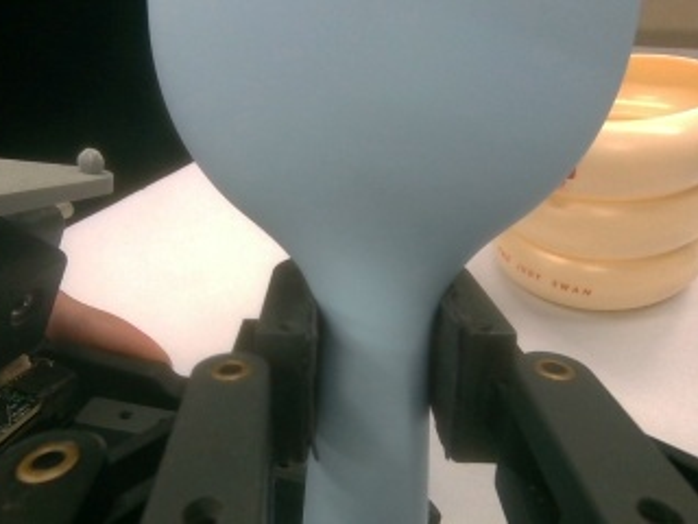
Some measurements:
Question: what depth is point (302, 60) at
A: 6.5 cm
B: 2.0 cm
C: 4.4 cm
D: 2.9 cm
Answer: A: 6.5 cm

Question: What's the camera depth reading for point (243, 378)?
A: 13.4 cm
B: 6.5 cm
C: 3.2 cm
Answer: B: 6.5 cm

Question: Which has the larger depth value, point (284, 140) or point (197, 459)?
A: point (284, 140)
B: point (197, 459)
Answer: A: point (284, 140)

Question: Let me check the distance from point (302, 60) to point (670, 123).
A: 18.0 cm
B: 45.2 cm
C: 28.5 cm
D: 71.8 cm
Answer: A: 18.0 cm

